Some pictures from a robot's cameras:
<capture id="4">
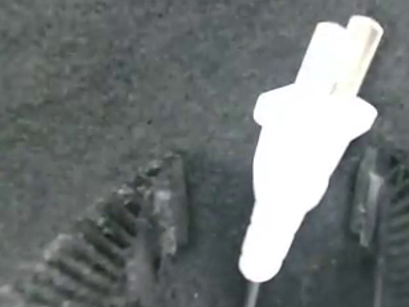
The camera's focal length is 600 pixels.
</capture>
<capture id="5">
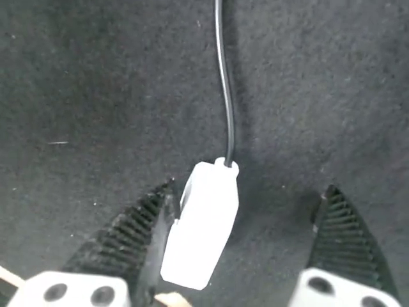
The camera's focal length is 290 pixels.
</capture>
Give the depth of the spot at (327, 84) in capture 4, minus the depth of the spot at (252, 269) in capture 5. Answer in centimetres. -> -4.4 centimeters.
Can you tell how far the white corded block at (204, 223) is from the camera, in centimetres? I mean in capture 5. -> 11.2 centimeters.
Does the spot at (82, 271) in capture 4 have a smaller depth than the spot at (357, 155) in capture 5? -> Yes.
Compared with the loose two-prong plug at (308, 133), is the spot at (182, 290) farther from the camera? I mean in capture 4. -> Yes.
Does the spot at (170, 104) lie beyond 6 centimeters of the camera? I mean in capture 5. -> Yes.
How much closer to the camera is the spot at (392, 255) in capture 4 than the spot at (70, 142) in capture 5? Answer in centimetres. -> 2.8 centimeters.
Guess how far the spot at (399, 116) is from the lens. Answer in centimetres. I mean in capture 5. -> 11.6 centimeters.
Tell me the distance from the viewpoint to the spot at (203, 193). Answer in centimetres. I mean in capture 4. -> 12.4 centimeters.
